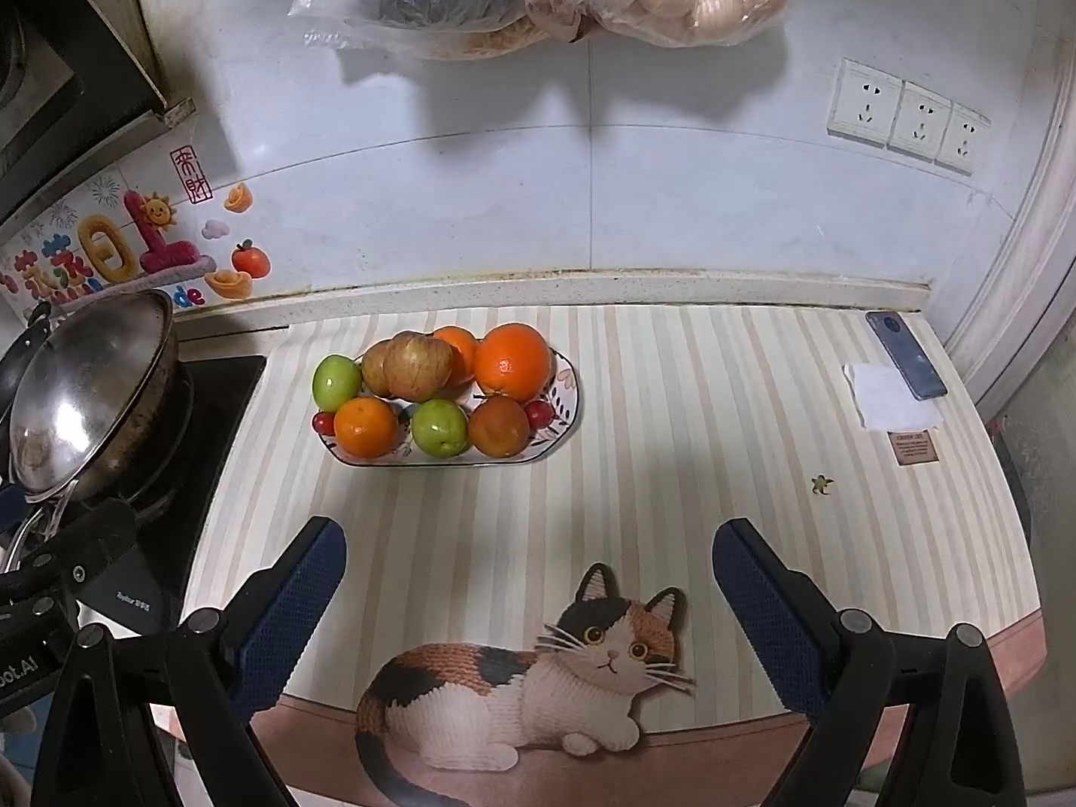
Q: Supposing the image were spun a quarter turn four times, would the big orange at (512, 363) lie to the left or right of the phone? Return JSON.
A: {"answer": "left"}
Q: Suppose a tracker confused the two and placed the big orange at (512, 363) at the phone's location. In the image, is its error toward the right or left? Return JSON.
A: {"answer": "right"}
